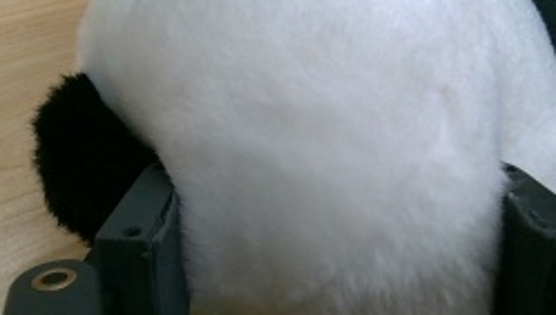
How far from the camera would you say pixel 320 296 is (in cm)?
8.1

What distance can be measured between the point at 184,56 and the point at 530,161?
0.07 m

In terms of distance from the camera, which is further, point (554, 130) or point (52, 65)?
point (52, 65)

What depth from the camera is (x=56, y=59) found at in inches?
7.10

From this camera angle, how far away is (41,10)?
19.1 centimetres

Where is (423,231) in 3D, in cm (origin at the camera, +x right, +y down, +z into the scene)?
(2.4, 1.2, 7.9)

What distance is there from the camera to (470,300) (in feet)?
0.27

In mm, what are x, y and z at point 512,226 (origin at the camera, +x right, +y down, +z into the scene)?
(39, 12, 80)

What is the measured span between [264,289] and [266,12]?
1.86 inches

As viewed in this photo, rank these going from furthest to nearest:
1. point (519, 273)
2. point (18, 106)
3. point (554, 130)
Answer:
point (18, 106) → point (554, 130) → point (519, 273)

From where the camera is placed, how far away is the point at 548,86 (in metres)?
0.10

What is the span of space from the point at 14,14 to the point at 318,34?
153mm

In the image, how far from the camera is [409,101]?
79 millimetres

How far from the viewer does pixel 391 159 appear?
7.8 centimetres

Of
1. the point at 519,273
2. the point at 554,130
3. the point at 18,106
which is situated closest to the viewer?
the point at 519,273

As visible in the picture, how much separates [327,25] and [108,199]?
0.197 ft

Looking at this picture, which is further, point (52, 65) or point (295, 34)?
point (52, 65)

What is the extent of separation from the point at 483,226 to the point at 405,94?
2.6cm

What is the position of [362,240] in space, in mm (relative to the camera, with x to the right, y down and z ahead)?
(14, 13, 78)

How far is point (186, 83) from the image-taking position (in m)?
0.09

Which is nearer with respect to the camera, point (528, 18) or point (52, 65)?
point (528, 18)

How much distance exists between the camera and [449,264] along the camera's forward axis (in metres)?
0.08
